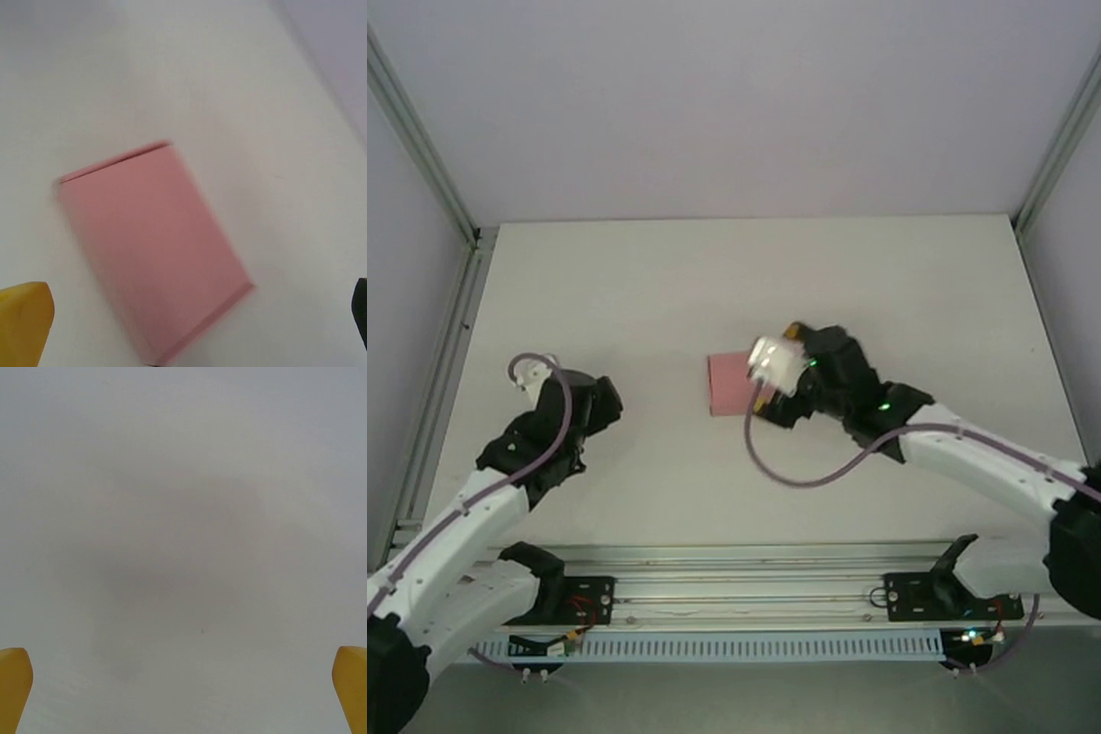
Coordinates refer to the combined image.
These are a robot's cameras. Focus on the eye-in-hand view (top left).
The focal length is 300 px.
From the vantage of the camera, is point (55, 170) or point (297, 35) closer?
point (55, 170)

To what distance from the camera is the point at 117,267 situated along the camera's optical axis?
245 mm

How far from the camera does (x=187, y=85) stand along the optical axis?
0.35 metres

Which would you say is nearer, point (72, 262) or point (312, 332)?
point (72, 262)

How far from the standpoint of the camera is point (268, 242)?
0.32 meters

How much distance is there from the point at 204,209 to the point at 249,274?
3.11 inches

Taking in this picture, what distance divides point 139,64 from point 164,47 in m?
0.05

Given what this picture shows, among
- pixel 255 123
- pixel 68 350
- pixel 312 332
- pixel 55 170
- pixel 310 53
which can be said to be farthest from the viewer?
pixel 310 53

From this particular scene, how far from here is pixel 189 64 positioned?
36.5cm

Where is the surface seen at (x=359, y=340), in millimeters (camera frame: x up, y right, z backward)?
(-178, 200, -323)

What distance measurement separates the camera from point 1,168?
0.775 feet

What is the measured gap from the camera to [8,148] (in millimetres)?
244

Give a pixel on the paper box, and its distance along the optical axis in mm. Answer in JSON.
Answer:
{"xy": [151, 244], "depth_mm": 264}

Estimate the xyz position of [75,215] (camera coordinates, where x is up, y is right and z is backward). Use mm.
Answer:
(-26, -87, -246)

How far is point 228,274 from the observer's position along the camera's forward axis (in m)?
0.28

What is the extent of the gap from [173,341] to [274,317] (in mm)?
108

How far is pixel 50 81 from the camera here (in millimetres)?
280

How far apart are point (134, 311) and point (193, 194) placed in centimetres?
12.0
